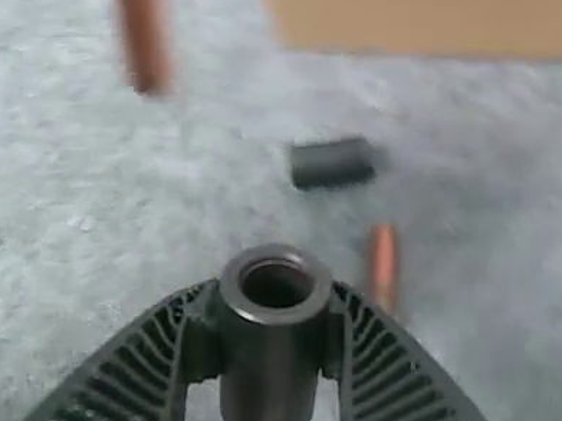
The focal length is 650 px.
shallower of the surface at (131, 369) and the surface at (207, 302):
the surface at (131, 369)
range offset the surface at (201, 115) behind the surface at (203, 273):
41 mm
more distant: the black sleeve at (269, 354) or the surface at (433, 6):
the surface at (433, 6)
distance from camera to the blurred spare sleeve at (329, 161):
262 mm
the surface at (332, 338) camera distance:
121 mm
